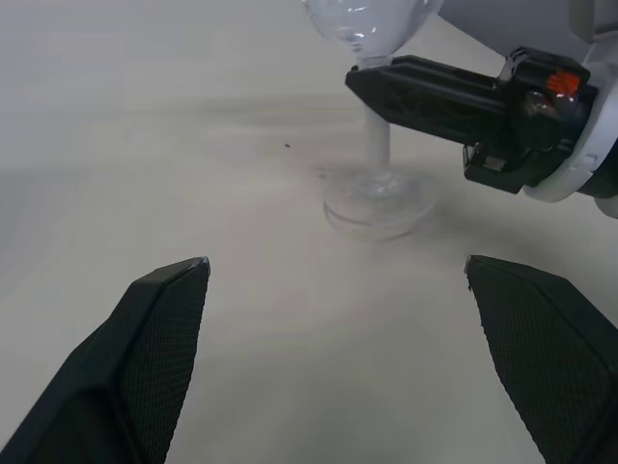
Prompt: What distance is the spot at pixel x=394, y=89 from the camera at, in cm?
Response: approximately 17.3cm

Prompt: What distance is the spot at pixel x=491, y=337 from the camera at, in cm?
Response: approximately 9.1cm

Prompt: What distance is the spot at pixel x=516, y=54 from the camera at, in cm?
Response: approximately 16.7cm

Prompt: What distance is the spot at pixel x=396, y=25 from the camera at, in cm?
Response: approximately 16.6cm

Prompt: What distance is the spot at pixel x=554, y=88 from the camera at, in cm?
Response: approximately 15.1cm

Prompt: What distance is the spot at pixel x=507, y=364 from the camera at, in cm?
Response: approximately 8.4cm

